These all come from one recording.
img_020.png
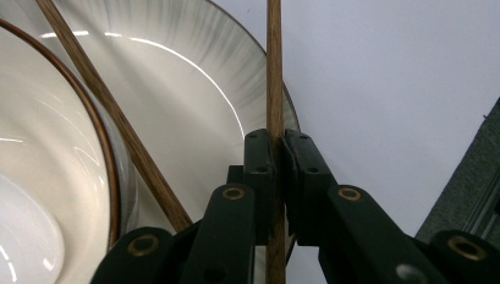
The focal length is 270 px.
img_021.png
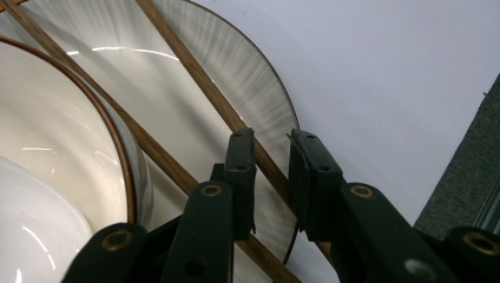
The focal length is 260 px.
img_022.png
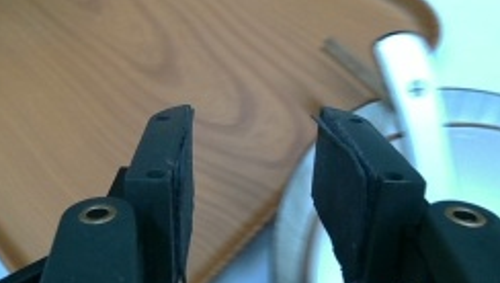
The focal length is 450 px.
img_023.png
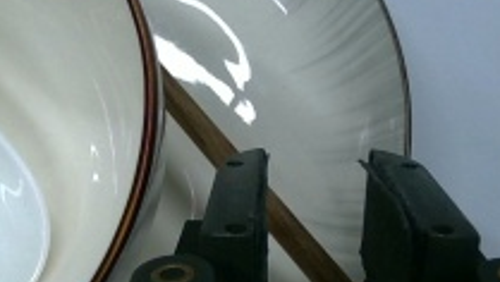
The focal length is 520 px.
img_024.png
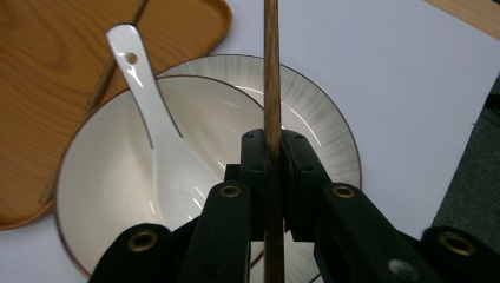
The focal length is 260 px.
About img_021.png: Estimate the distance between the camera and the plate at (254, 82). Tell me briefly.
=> 130 mm or so.
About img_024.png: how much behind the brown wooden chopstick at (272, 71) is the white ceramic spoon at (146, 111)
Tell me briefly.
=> 41 mm behind.
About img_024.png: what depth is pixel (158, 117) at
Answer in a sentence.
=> It's roughly 145 mm from the lens.
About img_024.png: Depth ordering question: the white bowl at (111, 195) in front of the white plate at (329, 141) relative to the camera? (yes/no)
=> yes
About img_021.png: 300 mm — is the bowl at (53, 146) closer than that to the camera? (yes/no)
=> yes
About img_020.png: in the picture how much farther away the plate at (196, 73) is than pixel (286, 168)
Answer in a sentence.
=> It's 42 mm farther away.
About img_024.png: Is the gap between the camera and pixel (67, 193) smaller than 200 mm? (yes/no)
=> yes
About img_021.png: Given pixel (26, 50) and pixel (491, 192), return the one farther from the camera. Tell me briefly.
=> Farther: pixel (491, 192)
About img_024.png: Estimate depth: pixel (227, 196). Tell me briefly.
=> 69 mm from the camera.
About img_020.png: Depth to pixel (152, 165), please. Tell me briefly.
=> Roughly 122 mm.
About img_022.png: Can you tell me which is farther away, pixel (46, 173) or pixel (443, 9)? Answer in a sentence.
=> Pixel (443, 9) is further away.
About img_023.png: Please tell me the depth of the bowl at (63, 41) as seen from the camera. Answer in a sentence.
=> The depth is 135 mm.
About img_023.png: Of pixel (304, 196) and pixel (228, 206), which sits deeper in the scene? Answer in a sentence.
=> Pixel (304, 196) lies farther out.
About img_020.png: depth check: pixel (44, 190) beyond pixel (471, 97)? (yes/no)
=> no
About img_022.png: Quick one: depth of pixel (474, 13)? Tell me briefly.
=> 291 mm.
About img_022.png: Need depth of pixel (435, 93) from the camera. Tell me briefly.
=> About 148 mm from the camera.
